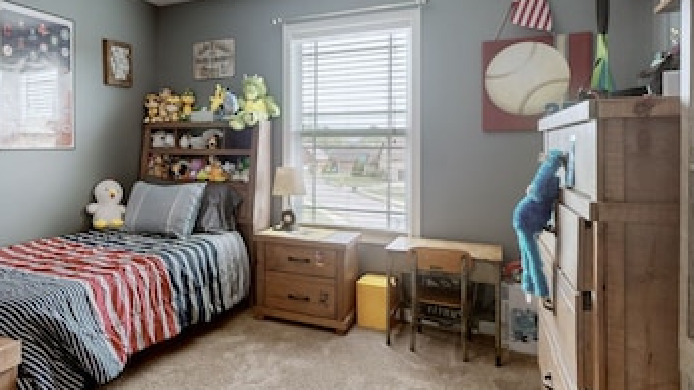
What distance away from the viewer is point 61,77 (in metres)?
3.07

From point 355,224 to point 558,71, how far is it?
1.71 m

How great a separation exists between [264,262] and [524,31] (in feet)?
7.74

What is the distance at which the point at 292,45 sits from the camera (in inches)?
149

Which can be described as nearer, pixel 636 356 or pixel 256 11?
pixel 636 356

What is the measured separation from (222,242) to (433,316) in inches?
58.0

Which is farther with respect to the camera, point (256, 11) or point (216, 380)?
point (256, 11)

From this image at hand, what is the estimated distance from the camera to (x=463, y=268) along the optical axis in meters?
3.11

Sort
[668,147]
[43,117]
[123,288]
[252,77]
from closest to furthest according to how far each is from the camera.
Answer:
[668,147] < [123,288] < [43,117] < [252,77]

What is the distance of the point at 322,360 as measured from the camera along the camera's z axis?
297 centimetres

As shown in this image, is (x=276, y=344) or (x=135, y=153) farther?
(x=135, y=153)

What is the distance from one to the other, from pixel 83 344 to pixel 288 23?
9.20 feet

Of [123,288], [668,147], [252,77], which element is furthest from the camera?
[252,77]

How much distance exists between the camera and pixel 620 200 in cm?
139

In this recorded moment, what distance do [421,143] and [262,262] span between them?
1442 millimetres

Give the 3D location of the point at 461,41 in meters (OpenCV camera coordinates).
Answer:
(0.75, -1.08, 3.47)

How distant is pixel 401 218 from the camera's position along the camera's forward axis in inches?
149

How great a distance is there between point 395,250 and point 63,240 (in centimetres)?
230

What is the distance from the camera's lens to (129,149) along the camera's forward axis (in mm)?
3861

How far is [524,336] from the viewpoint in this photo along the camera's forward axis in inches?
129

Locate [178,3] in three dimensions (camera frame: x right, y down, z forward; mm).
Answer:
(-1559, -1772, 3993)

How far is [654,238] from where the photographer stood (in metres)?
1.40

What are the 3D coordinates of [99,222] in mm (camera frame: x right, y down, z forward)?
(-1930, 224, 3390)
